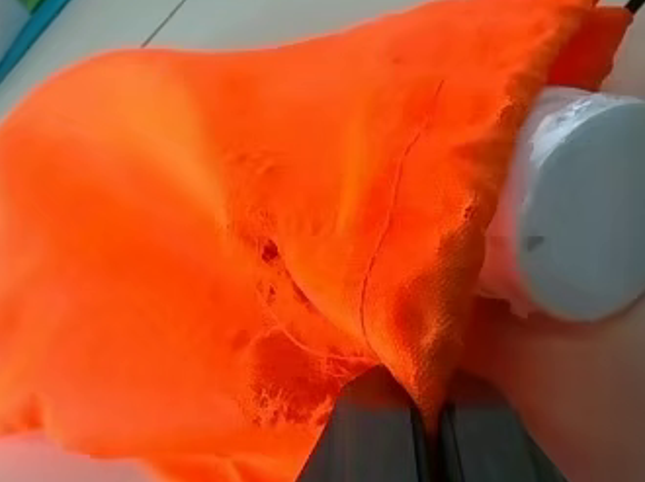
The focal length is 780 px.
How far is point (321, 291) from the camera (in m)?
0.10
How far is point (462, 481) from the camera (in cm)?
7.0
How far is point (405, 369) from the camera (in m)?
0.09
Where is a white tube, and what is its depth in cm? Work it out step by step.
Location: (601, 209)
Opposite edges: (589, 321), (619, 96)
Apparent size = √((619 − 589)² + (321 − 96)²) = 227 px
Physical size ≈ 3.2 cm
Depth = focal length × physical size ÷ apparent size = 780 × 3.2 ÷ 227 = 11.0 cm
